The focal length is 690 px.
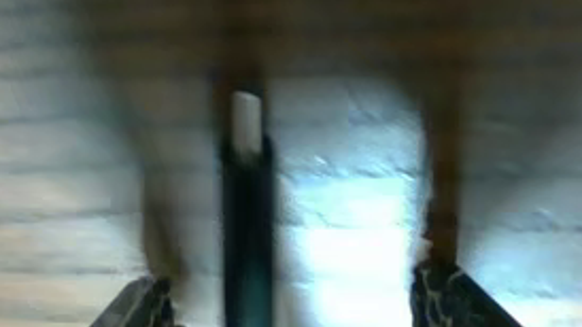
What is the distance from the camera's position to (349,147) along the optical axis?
0.273 feet

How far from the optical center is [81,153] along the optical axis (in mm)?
87

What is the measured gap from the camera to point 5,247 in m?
0.099

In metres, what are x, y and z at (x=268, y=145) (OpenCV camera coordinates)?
(-0.003, -0.002, 0.084)

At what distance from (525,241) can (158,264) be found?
0.049m

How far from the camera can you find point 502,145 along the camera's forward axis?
81mm

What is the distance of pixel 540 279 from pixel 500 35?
3.8 cm

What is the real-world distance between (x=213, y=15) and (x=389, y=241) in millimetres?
38

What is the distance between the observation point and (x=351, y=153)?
0.084m

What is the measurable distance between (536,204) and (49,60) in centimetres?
6.1

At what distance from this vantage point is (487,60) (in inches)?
2.93

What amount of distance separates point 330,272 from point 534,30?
0.043 metres

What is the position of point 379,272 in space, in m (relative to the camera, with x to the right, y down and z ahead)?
(0.012, 0.015, 0.096)

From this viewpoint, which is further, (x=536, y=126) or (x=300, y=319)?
(x=300, y=319)

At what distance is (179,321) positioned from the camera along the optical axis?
0.106 metres

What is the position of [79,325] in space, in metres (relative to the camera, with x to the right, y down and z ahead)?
(-0.033, 0.025, 0.109)

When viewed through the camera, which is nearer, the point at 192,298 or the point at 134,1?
the point at 134,1

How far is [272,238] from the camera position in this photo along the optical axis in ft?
0.305

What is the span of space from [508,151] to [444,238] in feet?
0.051

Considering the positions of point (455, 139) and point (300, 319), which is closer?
point (455, 139)

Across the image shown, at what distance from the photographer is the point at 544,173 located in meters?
0.083
